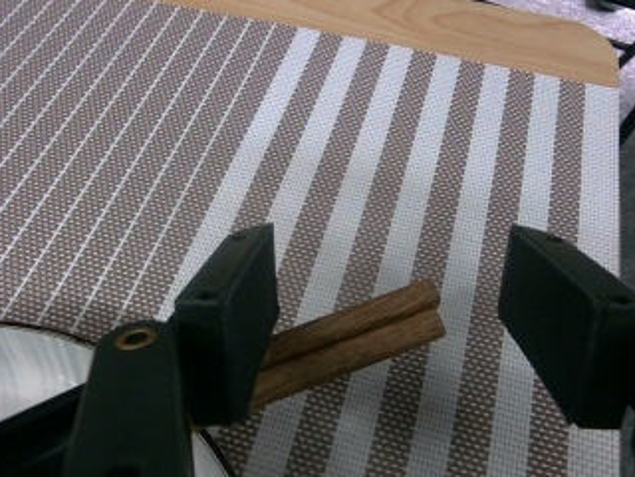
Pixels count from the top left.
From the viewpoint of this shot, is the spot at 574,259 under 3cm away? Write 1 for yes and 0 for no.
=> 0
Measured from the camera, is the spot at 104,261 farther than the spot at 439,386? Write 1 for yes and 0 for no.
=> 1
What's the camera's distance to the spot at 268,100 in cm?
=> 18.8
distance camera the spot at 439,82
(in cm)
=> 18.9
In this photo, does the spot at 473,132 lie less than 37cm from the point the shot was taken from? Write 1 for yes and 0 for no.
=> 1
